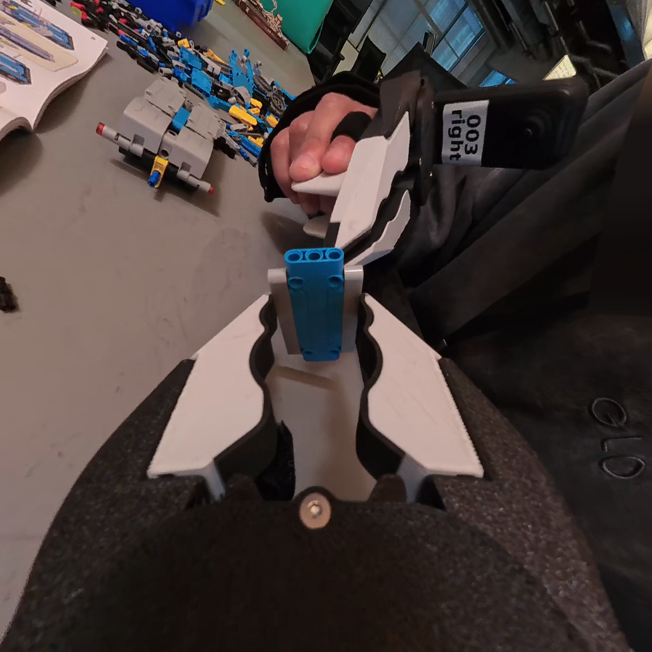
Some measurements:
camera range to the spot at pixel (549, 134):
17.2cm
camera range to the spot at pixel (466, 299):
34.0cm
range the spot at pixel (326, 255) to the spot at pixel (183, 608):
10.3cm
farther one between the spot at pixel (309, 25) and the spot at pixel (525, 236):
the spot at pixel (309, 25)
